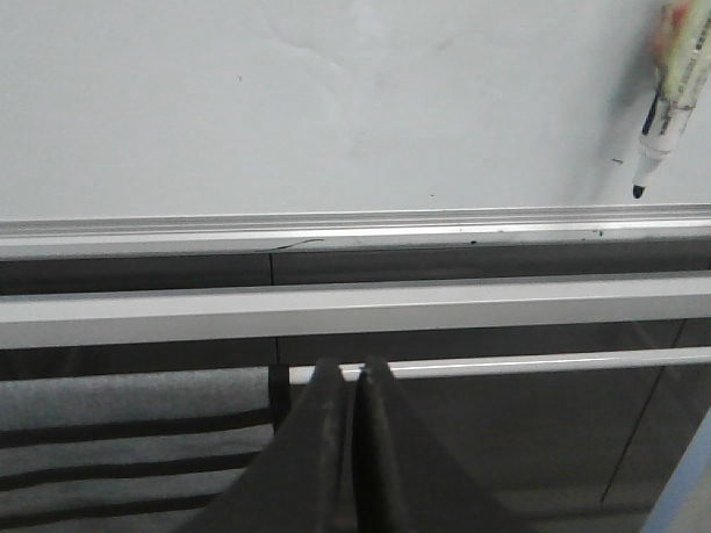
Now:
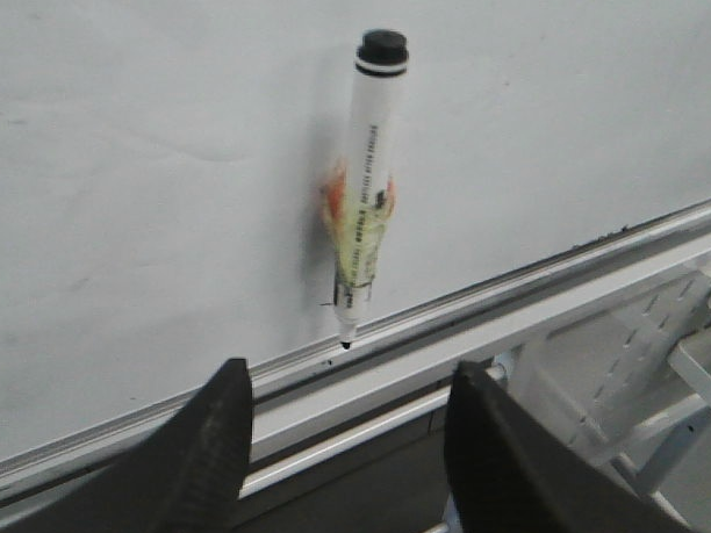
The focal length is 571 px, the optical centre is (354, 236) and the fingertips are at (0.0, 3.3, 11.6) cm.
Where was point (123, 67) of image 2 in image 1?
out of view
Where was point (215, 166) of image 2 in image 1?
out of view
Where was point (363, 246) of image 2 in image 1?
[700, 57]
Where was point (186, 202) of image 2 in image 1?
out of view
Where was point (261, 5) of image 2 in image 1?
out of view
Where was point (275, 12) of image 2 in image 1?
out of view
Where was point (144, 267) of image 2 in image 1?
[496, 45]
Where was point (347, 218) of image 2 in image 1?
[693, 22]
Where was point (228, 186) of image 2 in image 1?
out of view
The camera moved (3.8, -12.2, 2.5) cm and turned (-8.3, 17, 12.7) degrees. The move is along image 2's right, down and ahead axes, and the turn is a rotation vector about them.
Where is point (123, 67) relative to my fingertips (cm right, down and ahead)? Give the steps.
Same point in image 1: out of view, so can't triangulate
Depth: about 15.1 cm
Right of the camera = (x - centre x) * depth / focal length = (123 - 354) * 15.1 / 571 = -6.1 cm
Down from the camera = (y - centre y) * depth / focal length = (67 - 236) * 15.1 / 571 = -4.5 cm
From the fingertips = (right, down, depth) - fingertips = (-6.1, -4.5, 15.1) - (0.0, 3.3, 11.6) = (-6.1, -7.8, 3.5) cm
Would closing now pinch that exact spot? no
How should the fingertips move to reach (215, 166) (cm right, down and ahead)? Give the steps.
Same point in image 1: out of view, so can't triangulate
Depth: about 18.2 cm
Right of the camera = (x - centre x) * depth / focal length = (215 - 354) * 18.2 / 571 = -4.4 cm
Down from the camera = (y - centre y) * depth / focal length = (166 - 236) * 18.2 / 571 = -2.2 cm
From the fingertips = (right, down, depth) - fingertips = (-4.4, -2.2, 18.2) - (0.0, 3.3, 11.6) = (-4.4, -5.5, 6.6) cm
Would closing now pinch that exact spot? no
